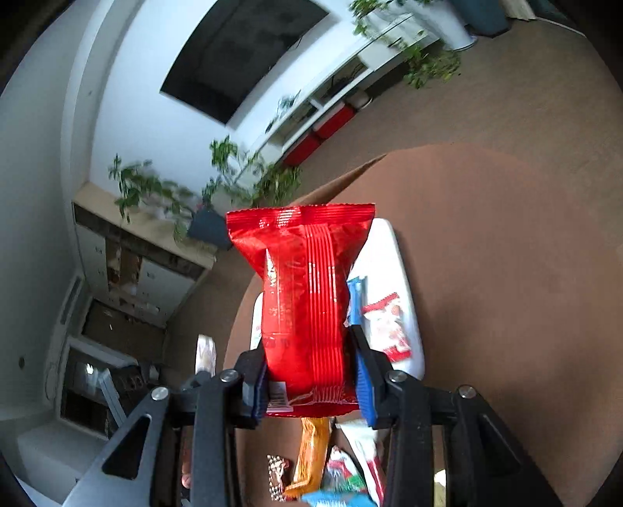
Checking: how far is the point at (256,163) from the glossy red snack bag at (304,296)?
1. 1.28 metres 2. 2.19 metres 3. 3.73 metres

2

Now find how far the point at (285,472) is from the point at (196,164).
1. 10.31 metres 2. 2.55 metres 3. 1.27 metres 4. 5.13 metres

2

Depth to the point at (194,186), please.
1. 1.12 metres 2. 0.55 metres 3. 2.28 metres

3

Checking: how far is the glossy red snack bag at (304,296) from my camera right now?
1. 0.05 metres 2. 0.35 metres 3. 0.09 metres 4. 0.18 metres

3

